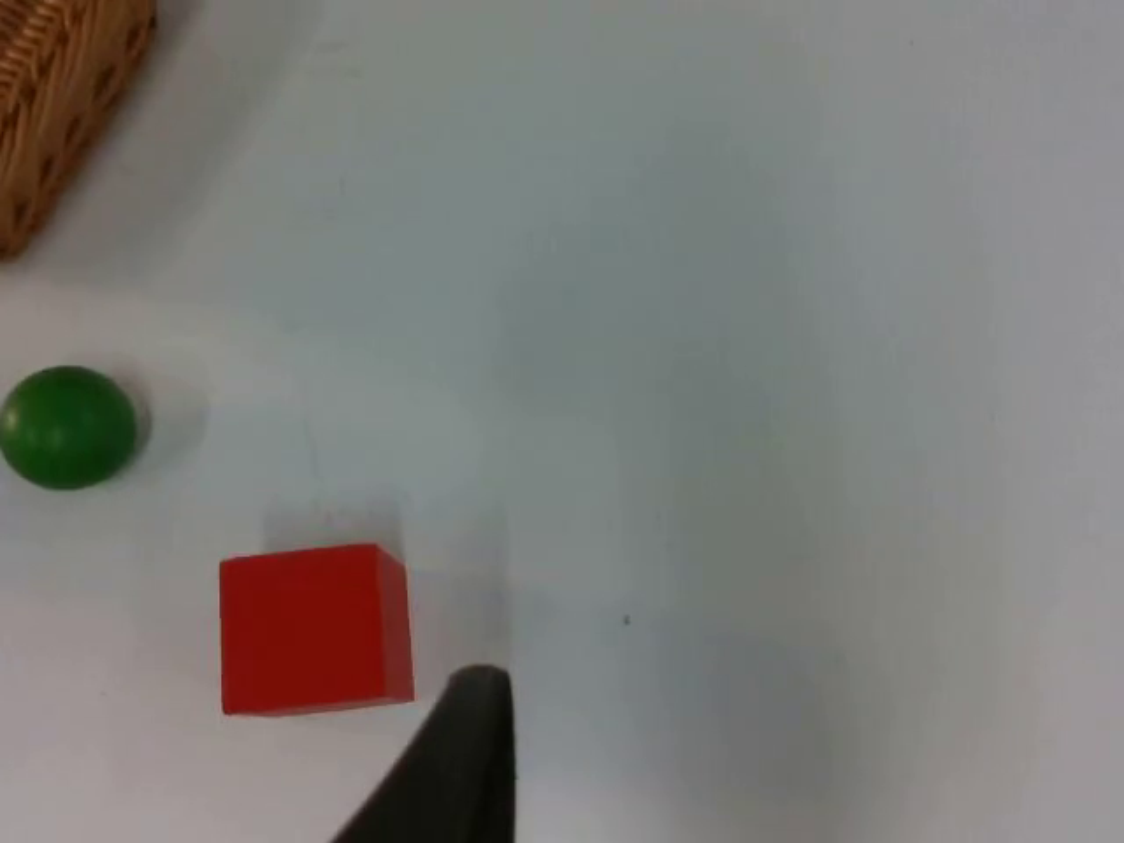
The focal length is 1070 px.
**Question:** How much distance separates the camera from the red cube, in millimetres? A rough figure will do.
**Answer:** 330 mm.

**Question:** the red cube, width
Measure in millimetres. A rough figure will do.
**Answer:** 63 mm.

**Question:** If you measured straight from the basket at (x=72, y=53) to the red cube at (x=313, y=619) with a ruler, what would you get, in millimetres? A rough figure will do.
**Answer:** 220 mm.

